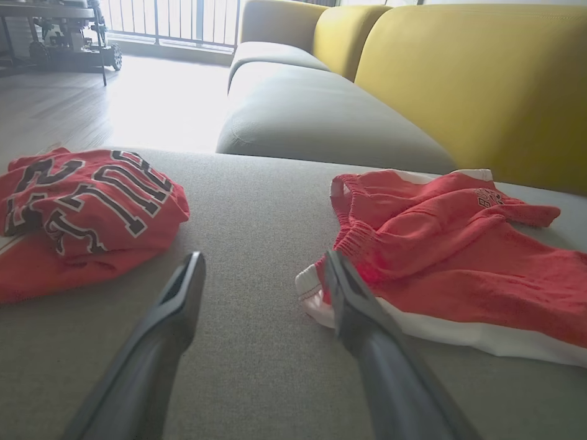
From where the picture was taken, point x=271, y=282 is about 0.244 m away.
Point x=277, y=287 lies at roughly 0.240 m from the camera.
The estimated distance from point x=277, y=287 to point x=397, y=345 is 0.177 m.
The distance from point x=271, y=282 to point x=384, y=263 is 0.088 m.
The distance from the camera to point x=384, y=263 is 0.240 m.
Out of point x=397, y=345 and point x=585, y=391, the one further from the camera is point x=585, y=391.
